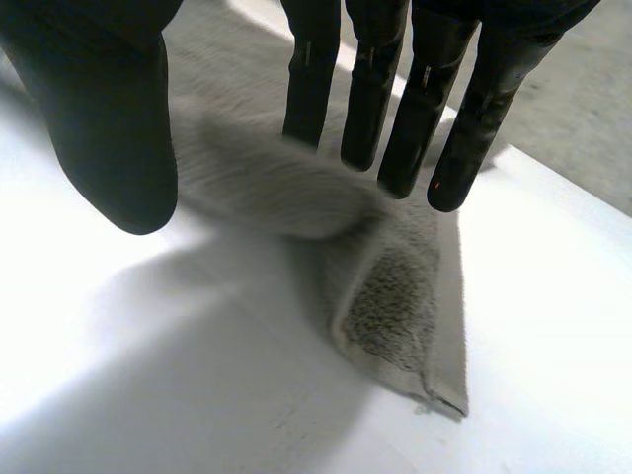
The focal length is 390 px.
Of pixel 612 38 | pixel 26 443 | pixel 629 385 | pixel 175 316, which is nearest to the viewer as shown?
pixel 26 443

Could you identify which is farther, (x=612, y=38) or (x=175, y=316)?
(x=612, y=38)

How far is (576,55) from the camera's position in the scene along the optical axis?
0.491 m

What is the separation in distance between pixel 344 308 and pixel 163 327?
122mm

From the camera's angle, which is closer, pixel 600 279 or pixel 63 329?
pixel 63 329

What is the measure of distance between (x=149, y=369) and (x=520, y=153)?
537 millimetres

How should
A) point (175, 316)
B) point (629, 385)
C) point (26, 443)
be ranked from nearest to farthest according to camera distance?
point (26, 443), point (175, 316), point (629, 385)

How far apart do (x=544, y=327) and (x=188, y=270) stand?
29.4 cm

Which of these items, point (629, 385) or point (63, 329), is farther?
point (629, 385)

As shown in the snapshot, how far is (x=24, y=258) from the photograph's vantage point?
0.236 m

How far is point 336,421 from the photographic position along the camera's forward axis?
228 millimetres

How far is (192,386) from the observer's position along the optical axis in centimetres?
21.7

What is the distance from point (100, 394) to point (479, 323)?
0.880 feet

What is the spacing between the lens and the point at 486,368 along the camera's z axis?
28.4cm

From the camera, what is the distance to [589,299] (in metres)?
0.369

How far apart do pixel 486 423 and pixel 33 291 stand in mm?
295

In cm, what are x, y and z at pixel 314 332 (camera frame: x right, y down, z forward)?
(0.1, 6.6, 26.1)

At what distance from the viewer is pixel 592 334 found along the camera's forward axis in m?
0.340

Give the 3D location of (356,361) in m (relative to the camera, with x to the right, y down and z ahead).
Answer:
(0.029, 0.085, 0.257)

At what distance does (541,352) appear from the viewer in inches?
12.21

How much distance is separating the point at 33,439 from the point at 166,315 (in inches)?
3.33

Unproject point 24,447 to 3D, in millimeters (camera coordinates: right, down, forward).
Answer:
(-135, 100, 181)

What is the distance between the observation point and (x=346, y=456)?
217mm
